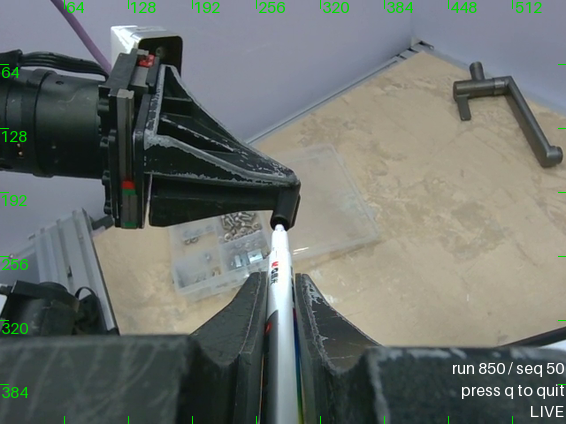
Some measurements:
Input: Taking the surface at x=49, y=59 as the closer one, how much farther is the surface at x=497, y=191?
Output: My estimate is 28.8 centimetres.
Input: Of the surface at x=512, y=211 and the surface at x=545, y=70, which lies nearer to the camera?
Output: I'd say the surface at x=512, y=211.
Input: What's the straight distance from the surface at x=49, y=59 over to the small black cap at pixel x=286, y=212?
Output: Roughly 16.1 centimetres.
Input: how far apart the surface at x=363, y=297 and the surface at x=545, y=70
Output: Close to 46.8 centimetres.
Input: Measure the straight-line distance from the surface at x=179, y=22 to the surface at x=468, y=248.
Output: 51.4 centimetres or so.
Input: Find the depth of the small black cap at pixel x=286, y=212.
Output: Its depth is about 20.3 centimetres.
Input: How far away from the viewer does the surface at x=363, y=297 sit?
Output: Its depth is about 45.8 centimetres.
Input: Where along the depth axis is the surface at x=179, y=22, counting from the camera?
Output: Depth: 57.3 centimetres.
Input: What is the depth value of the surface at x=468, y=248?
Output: I'd estimate 46.5 centimetres.
